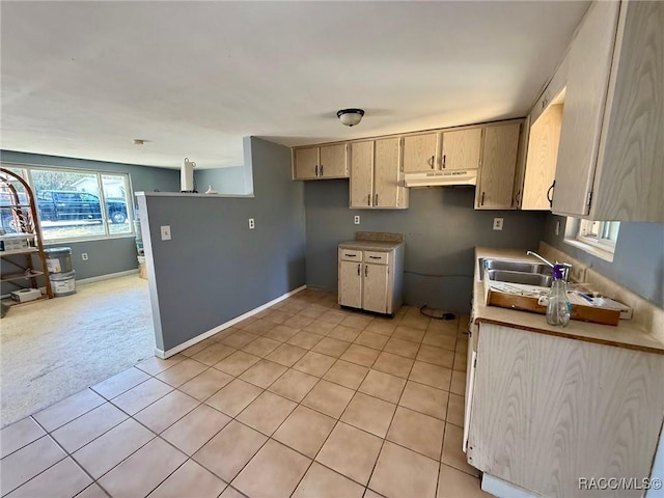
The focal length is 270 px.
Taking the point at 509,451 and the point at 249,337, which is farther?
the point at 249,337

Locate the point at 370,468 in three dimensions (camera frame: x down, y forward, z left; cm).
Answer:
(117, 143, -21)

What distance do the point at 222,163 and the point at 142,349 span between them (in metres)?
4.22

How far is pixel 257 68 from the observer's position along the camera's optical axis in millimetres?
1601

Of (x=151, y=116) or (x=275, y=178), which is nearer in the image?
(x=151, y=116)

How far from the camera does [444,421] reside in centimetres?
173

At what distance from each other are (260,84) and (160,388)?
2360mm

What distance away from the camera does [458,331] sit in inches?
115

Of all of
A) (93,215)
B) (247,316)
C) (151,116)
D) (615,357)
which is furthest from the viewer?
(93,215)

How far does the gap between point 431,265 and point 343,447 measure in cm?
247

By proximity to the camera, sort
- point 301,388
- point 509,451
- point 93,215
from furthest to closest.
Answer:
point 93,215 > point 301,388 > point 509,451

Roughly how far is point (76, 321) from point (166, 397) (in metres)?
2.38

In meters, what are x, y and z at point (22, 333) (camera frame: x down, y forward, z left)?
(0.94, 2.97, 3.43)

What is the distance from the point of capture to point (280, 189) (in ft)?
12.1

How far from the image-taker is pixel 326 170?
3609mm

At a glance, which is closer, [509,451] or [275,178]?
[509,451]

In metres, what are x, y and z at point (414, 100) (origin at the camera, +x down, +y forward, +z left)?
(-1.16, 2.09, -0.64)

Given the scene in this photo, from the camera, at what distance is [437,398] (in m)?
1.93

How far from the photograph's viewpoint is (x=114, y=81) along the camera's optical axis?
1.75 metres

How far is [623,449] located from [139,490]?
2.19m

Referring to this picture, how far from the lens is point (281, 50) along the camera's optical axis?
1.40 metres

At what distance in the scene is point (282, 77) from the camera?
5.61ft

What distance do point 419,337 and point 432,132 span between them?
221cm
